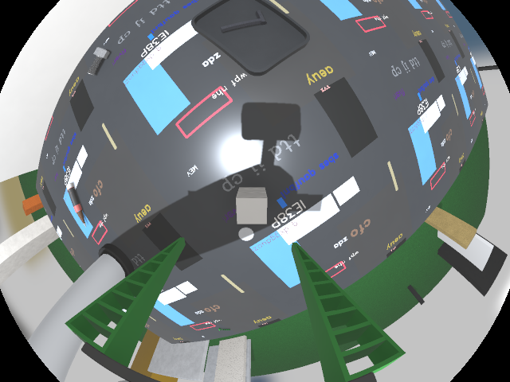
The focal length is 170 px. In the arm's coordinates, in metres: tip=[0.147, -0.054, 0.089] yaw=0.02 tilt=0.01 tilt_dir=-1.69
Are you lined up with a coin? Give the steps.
Coin: pixel (245, 234)
Where the gripper would land: (240, 223)
Offset right in the picture ≈ 0.004 m
Offset up in the picture ≈ -0.037 m
Picture right, in the arm's axes = (cos(yaw), sin(yaw)) = (cos(0.02), sin(0.02)) = (1.000, 0.020)
Picture up, in the arm's axes = (-sin(yaw), cos(yaw)) = (-0.020, 1.000)
Move = offset right × picture right + offset up × picture up = 0.004 × (1.000, 0.020) + (-0.037) × (-0.020, 1.000) = (0.005, -0.037) m
Target = tip + move = (0.147, -0.054) + (0.005, -0.037) = (0.152, -0.091) m
Length of the move = √(0.005² + (-0.037)²) = 0.037 m
Lined up (within 0.02 m)? 0.037 ≥ 0.02, so no
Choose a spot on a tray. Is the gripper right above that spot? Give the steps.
Tray: pixel (252, 38)
Where the gripper would land: (240, 223)
Offset right in the picture ≈ 0.004 m
Offset up in the picture ≈ 0.219 m
Picture right, in the arm's axes = (cos(yaw), sin(yaw)) = (cos(0.02), sin(0.02)) = (1.000, 0.020)
Picture up, in the arm's axes = (-sin(yaw), cos(yaw)) = (-0.020, 1.000)
Move = offset right × picture right + offset up × picture up = 0.004 × (1.000, 0.020) + 0.219 × (-0.020, 1.000) = (0.000, 0.219) m
Target = tip + move = (0.147, -0.054) + (0.000, 0.219) = (0.147, 0.165) m
Length of the move = √(0.000² + 0.219²) = 0.219 m
Lined up (within 0.02 m)? 0.219 ≥ 0.02, so no
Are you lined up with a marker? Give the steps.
Marker: pixel (75, 201)
Where the gripper would land: (240, 223)
Offset right in the picture ≈ -0.338 m
Offset up in the picture ≈ -0.006 m (measured in the arm's xy plane; from this camera angle, the point appears above the landing spot)
Picture right, in the arm's axes = (cos(yaw), sin(yaw)) = (cos(0.02), sin(0.02)) = (1.000, 0.020)
Picture up, in the arm's axes = (-sin(yaw), cos(yaw)) = (-0.020, 1.000)
Move = offset right × picture right + offset up × picture up = -0.338 × (1.000, 0.020) + (-0.006) × (-0.020, 1.000) = (-0.338, -0.013) m
Target = tip + move = (0.147, -0.054) + (-0.338, -0.013) = (-0.191, -0.067) m
Length of the move = √((-0.338)² + (-0.013)²) = 0.338 m
Lined up (within 0.02 m)? 0.338 ≥ 0.02, so no
